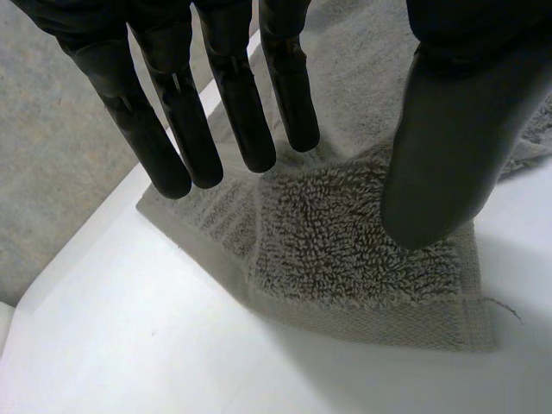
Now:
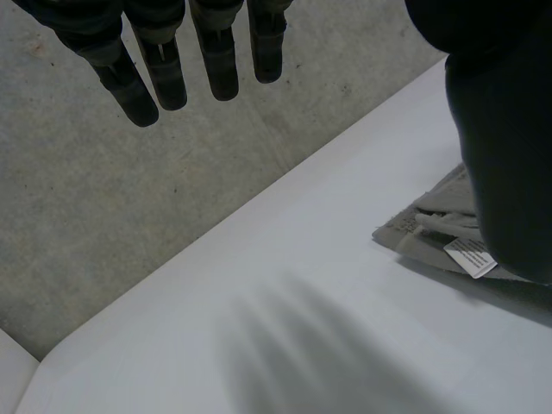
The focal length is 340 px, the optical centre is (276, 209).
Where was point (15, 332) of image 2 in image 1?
out of view
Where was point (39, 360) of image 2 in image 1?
[14, 306]
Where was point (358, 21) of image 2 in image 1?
out of view
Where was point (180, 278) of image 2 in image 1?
[134, 193]
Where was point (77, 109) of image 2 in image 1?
out of view
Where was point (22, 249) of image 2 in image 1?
out of view
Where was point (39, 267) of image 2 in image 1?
out of view
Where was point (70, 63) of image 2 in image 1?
out of view
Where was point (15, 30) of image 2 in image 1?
out of view
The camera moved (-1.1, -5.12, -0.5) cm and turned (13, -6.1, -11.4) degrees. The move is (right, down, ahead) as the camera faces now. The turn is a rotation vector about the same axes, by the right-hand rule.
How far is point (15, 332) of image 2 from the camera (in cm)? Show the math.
Match in image 1: out of view, so can't triangulate
Depth ≈ 56.4 cm
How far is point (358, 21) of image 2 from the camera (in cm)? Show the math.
Match in image 1: out of view, so can't triangulate
Depth ≈ 72.7 cm
